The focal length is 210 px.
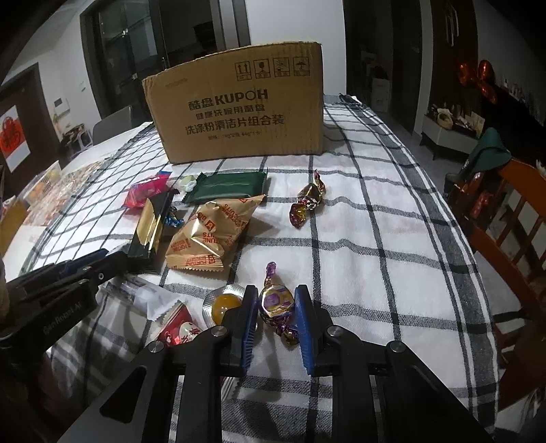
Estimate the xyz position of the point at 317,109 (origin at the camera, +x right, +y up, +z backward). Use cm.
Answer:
(4.8, 14.5, -20.9)

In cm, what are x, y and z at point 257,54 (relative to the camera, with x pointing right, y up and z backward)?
(-2.0, 19.3, -16.2)

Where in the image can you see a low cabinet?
[447,133]

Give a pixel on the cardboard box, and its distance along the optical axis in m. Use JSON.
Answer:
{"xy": [239, 112], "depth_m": 0.222}

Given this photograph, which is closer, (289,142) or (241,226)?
(241,226)

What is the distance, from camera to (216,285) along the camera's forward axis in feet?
0.485

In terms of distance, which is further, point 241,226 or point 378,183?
point 378,183

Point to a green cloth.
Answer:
(488, 150)

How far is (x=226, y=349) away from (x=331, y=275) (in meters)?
0.094

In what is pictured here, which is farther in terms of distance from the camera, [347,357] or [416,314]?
[416,314]

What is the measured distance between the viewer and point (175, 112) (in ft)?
0.727

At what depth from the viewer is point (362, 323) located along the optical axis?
0.385ft

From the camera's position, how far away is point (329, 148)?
273 mm

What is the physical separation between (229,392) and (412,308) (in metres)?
0.129

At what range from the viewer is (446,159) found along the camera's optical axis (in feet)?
5.309

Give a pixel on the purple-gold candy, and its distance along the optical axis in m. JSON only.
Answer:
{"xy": [276, 303], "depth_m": 0.118}

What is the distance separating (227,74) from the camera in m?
0.182

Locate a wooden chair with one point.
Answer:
[527, 189]

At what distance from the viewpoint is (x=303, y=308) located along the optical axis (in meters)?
0.096

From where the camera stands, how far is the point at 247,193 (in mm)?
201

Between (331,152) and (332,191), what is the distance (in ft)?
0.295

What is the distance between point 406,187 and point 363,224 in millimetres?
90

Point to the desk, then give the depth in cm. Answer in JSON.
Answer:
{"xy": [375, 256], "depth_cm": 15.0}
